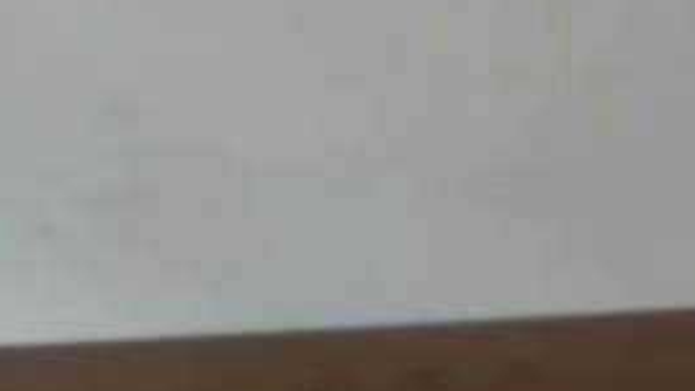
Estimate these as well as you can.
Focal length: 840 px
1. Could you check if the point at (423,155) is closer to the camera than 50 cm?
No
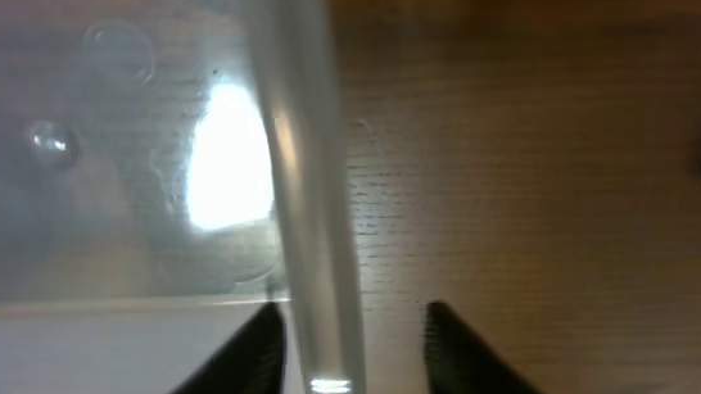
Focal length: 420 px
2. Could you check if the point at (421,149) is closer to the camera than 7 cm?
No
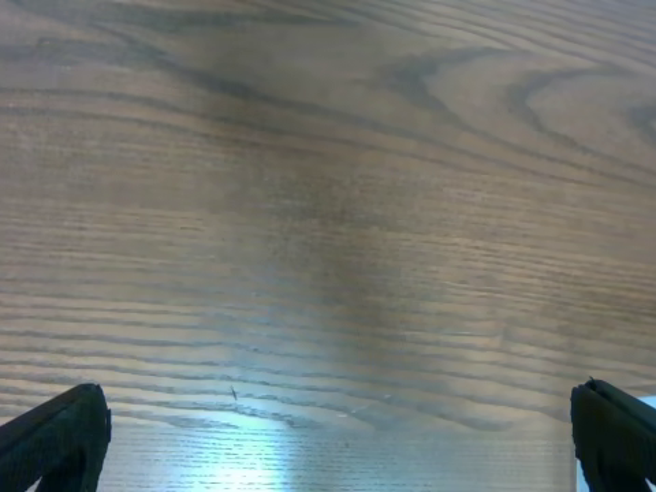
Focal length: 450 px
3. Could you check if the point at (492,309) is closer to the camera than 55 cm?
Yes
